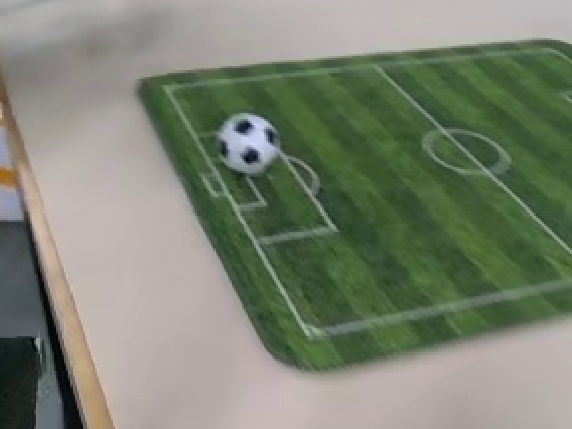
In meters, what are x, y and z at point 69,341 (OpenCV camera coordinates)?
(-0.063, 0.037, 0.227)

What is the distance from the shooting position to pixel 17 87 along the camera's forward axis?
36.2 cm

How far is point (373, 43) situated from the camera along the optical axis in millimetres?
422

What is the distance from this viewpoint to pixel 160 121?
0.337 meters

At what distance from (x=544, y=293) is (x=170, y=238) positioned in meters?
0.124

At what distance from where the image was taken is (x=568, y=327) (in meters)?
0.239

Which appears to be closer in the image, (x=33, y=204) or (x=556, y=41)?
(x=33, y=204)

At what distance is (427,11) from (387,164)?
0.182 m

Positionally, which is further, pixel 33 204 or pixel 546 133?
pixel 546 133

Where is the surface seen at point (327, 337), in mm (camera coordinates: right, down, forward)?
(12, 36, 230)

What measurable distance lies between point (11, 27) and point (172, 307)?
24.2 centimetres

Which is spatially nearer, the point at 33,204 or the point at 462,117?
the point at 33,204

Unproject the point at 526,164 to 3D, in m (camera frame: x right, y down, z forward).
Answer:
(0.096, -0.020, 0.323)

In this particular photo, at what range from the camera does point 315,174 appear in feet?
1.013

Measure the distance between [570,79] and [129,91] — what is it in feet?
0.692

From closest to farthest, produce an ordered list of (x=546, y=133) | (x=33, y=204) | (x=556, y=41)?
1. (x=33, y=204)
2. (x=546, y=133)
3. (x=556, y=41)

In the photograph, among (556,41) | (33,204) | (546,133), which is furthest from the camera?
(556,41)

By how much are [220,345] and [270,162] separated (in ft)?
0.344

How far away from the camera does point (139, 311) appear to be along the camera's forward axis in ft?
0.781

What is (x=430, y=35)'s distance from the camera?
0.437m

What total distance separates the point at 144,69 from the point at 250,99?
59mm

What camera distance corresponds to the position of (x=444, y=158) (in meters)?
0.324

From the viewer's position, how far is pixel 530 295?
0.826 feet
